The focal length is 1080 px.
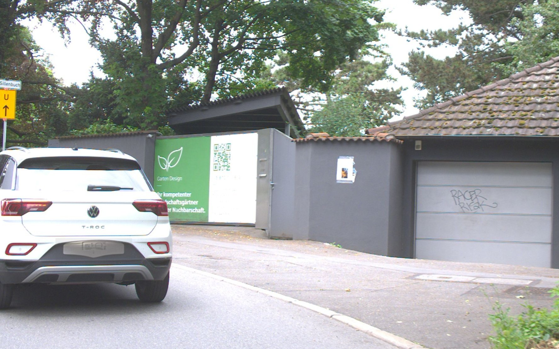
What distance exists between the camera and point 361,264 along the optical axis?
15.9m

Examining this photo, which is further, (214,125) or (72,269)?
(214,125)

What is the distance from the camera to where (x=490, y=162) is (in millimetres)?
19676

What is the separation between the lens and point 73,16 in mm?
39499

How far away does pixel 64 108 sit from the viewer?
3106cm

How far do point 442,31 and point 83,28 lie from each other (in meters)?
16.3

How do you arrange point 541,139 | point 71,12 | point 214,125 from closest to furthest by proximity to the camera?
point 541,139 < point 214,125 < point 71,12

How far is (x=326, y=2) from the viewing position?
26.0 m

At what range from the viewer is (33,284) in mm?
9488

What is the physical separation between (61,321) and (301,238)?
35.6 feet

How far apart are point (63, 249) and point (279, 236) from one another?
12.3 m

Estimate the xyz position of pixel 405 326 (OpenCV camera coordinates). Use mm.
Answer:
(1106, 1329, 9518)

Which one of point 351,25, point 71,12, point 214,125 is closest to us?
point 214,125

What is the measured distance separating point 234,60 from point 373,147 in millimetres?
12316

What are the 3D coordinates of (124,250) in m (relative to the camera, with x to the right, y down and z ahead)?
(-1.37, 0.67, 9.53)

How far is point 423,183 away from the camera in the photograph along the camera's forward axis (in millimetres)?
20329

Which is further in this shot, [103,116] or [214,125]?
[103,116]

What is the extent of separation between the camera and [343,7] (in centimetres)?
2501

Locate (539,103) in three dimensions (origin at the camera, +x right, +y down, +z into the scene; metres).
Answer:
(4.85, -1.31, 20.16)

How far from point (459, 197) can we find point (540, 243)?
169cm

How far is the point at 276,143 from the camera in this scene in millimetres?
21670

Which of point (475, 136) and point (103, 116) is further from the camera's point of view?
point (103, 116)

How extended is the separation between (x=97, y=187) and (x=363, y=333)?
8.85 feet
